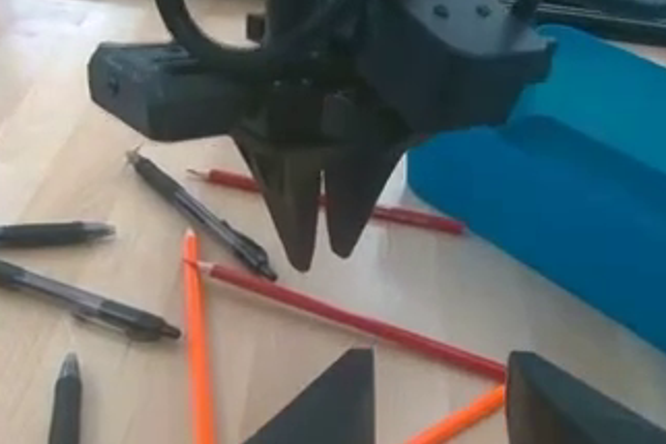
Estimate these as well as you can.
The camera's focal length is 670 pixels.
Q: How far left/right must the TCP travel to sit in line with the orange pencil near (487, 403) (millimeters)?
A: Approximately 45 millimeters to the right.
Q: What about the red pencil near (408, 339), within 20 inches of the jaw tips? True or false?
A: true
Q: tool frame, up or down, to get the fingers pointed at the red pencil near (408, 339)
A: The gripper should go down.
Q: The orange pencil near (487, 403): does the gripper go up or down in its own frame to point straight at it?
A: Go down.
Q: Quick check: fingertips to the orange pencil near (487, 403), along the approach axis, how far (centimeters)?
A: 17.8 centimeters along the approach axis.
